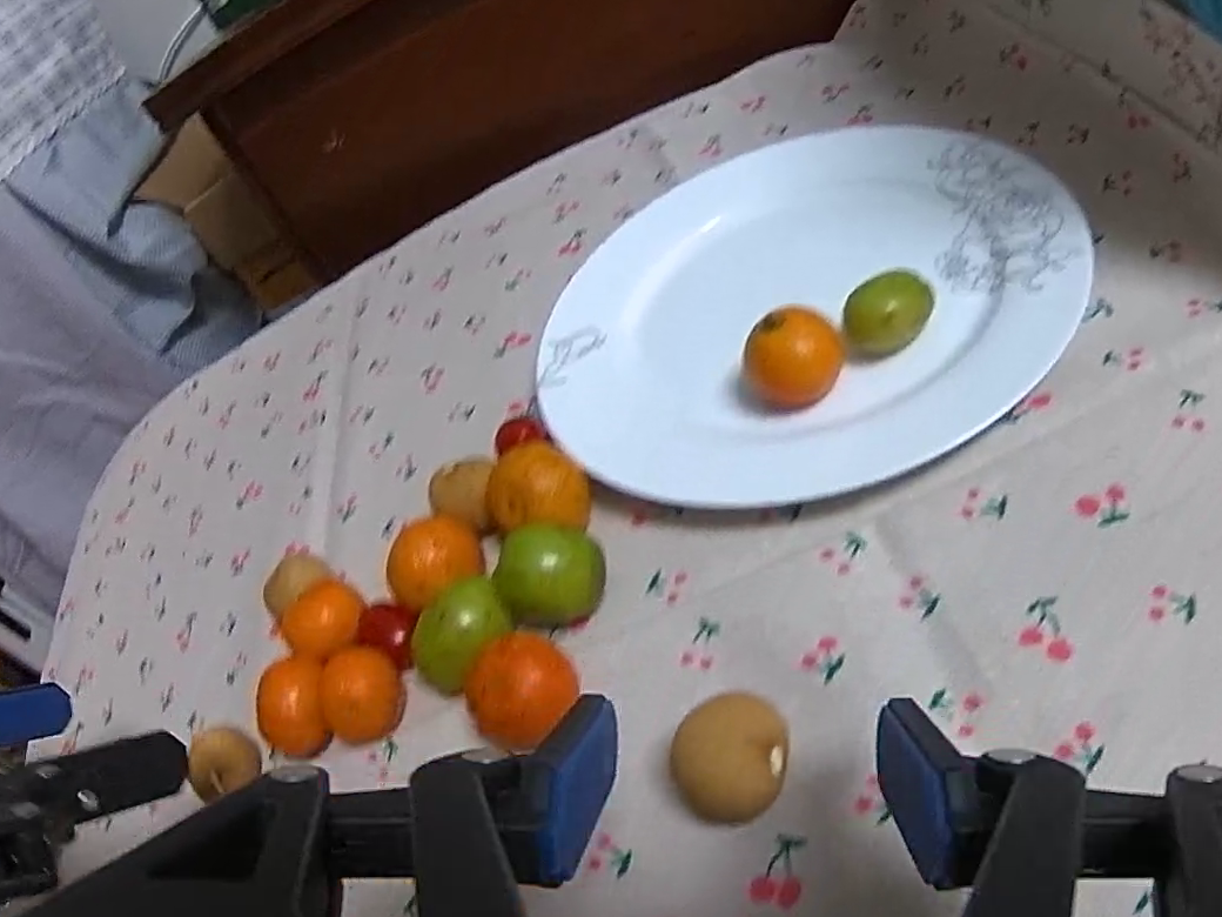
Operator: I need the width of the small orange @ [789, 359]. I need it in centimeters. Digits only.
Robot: 3.0
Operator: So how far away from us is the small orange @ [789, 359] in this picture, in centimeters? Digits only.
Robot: 26.1
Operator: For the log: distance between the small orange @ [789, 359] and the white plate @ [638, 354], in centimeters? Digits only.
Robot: 7.9
